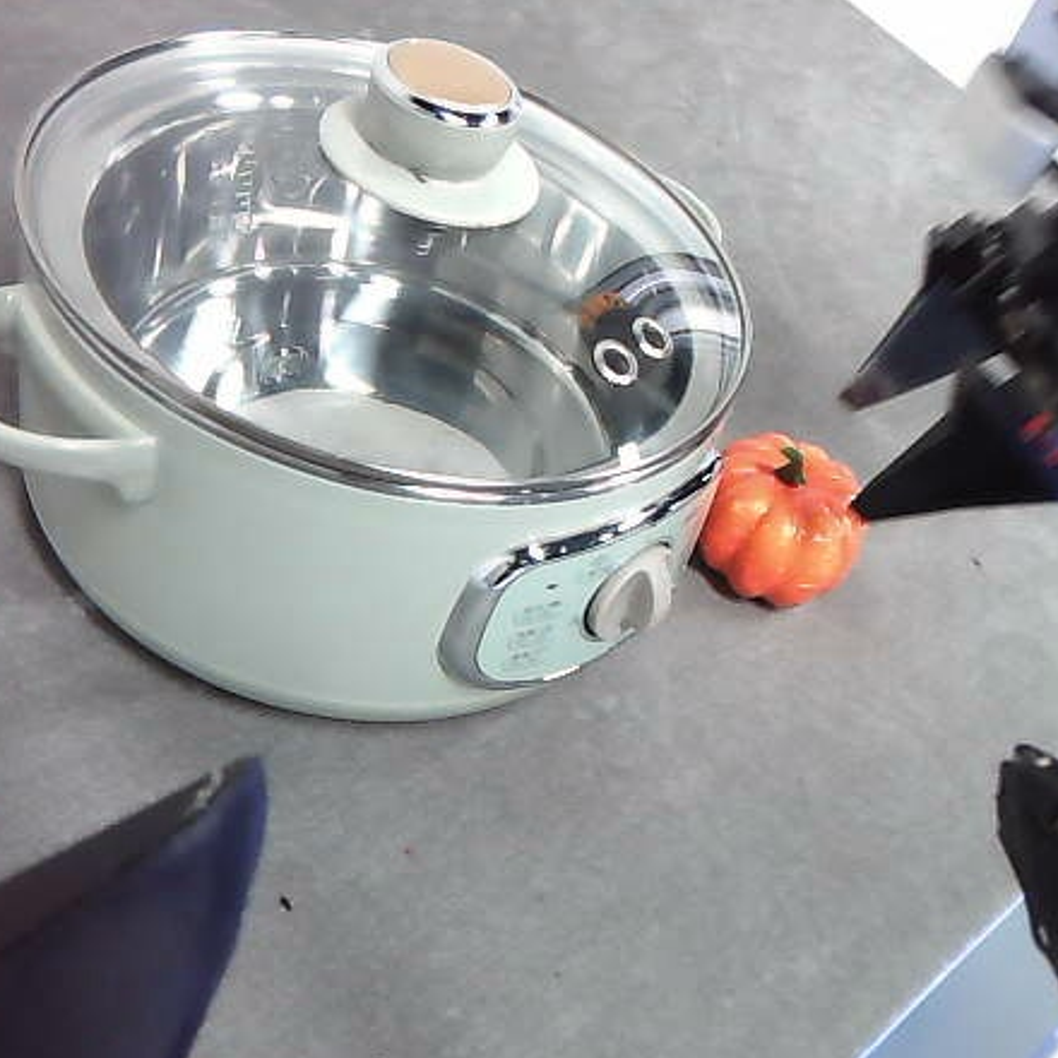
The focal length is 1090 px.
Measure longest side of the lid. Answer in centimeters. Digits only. 24.4
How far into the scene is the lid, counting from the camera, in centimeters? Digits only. 49.2
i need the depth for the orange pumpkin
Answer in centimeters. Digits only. 48.8
